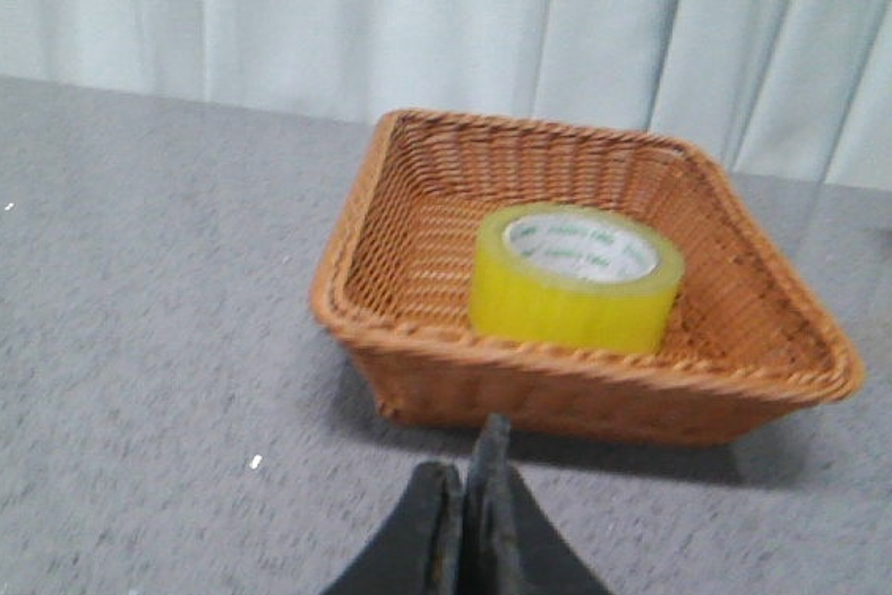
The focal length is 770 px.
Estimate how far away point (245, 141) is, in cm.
68.0
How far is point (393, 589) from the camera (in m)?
0.080
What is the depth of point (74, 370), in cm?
37.2
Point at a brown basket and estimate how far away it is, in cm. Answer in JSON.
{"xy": [753, 351], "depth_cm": 40.3}
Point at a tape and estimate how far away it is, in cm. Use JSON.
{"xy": [586, 292], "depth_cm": 36.9}
